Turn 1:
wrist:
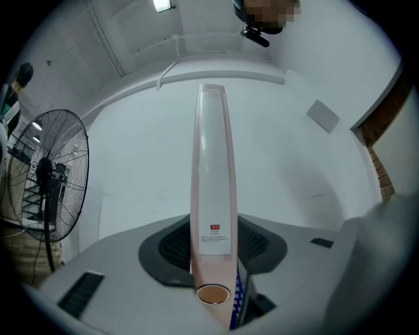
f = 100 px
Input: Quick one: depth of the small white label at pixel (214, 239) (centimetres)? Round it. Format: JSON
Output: {"answer_cm": 7}
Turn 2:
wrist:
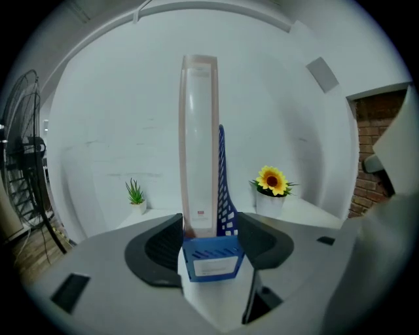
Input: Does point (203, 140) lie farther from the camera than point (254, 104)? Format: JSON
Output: {"answer": false}
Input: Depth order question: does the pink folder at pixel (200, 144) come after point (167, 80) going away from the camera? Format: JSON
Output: {"answer": false}
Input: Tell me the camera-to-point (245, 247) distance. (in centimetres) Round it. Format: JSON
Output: {"answer_cm": 7}
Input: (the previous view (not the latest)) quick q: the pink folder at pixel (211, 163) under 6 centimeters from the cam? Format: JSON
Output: {"answer": false}
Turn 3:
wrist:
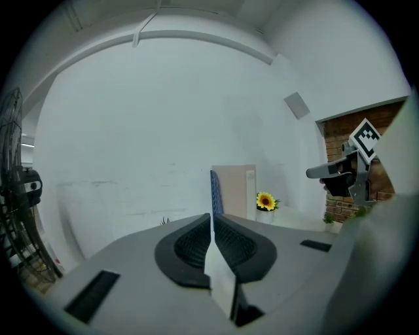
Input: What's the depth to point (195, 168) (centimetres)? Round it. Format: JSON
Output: {"answer_cm": 43}
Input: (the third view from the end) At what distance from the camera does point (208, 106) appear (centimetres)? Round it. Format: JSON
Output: {"answer_cm": 10}
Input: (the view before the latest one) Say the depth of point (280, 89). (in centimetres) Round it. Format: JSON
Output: {"answer_cm": 33}
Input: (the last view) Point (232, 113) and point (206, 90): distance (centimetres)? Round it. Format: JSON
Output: {"answer_cm": 19}
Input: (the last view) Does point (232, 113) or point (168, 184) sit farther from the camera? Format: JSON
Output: {"answer": "point (232, 113)"}
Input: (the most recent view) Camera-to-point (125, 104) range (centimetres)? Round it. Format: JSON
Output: {"answer_cm": 34}
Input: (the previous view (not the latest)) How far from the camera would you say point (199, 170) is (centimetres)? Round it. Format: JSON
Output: {"answer_cm": 8}
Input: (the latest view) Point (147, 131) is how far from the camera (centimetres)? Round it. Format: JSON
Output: {"answer_cm": 37}
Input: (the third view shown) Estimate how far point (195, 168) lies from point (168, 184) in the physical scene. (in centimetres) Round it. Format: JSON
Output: {"answer_cm": 13}
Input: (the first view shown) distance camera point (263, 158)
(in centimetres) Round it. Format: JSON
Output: {"answer_cm": 39}
